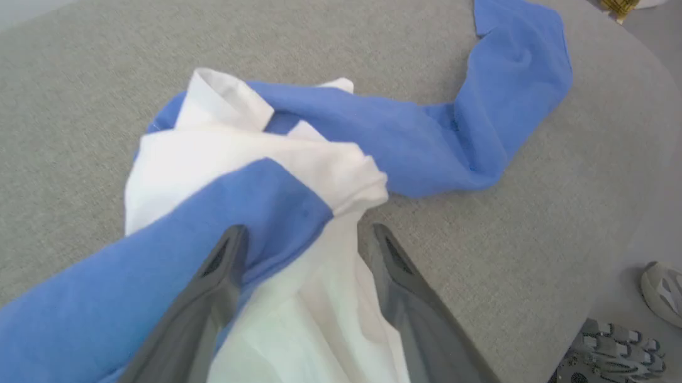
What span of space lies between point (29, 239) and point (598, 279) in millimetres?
356

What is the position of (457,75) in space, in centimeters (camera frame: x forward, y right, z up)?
(26.2, 9.6, 9.7)

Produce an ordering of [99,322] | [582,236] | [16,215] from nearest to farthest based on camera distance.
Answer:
[99,322] → [16,215] → [582,236]

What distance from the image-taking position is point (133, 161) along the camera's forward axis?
18.0cm

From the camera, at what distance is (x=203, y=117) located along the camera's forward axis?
130mm

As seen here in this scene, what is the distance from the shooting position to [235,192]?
0.102 m

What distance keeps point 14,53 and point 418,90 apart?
319mm

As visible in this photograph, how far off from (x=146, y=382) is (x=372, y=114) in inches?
5.84

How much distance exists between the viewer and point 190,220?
10.4 cm

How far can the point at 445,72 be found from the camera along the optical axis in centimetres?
26.0

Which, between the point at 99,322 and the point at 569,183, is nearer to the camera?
the point at 99,322

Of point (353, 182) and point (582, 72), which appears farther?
point (582, 72)

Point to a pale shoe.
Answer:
(680, 303)

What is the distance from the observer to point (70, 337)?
3.66 inches

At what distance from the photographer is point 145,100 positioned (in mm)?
203

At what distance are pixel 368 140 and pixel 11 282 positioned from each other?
0.657 feet

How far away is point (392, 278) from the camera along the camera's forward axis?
7.9 cm

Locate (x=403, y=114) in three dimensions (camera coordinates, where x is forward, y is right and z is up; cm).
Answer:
(17.9, 3.5, 4.4)
